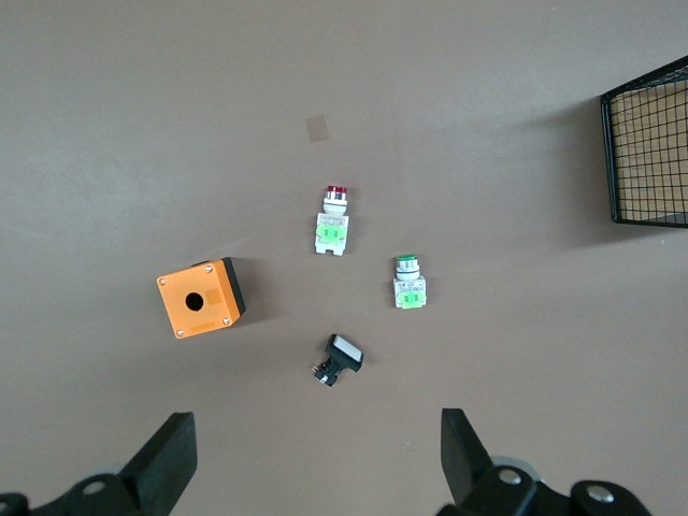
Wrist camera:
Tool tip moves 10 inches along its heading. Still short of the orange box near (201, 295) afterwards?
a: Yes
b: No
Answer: a
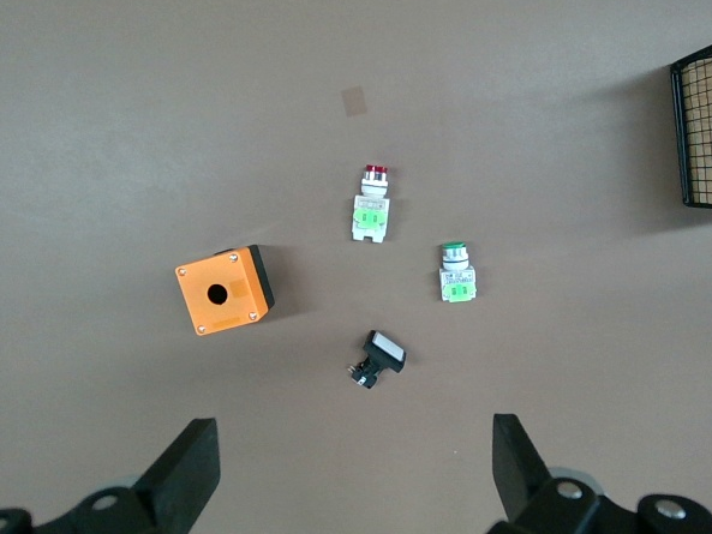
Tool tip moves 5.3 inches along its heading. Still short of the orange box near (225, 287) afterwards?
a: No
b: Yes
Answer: b
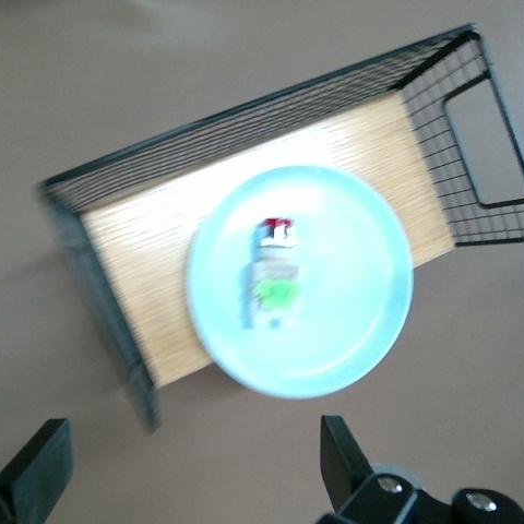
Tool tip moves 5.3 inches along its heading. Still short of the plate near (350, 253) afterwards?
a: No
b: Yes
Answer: b
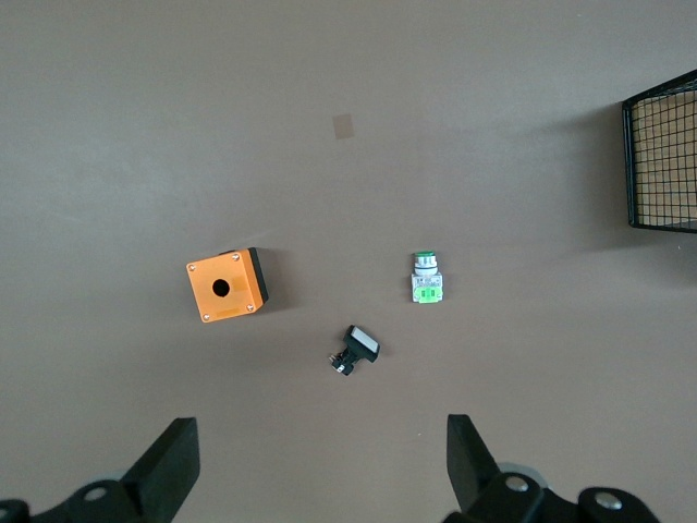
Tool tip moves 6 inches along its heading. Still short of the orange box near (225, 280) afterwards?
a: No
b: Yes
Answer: b
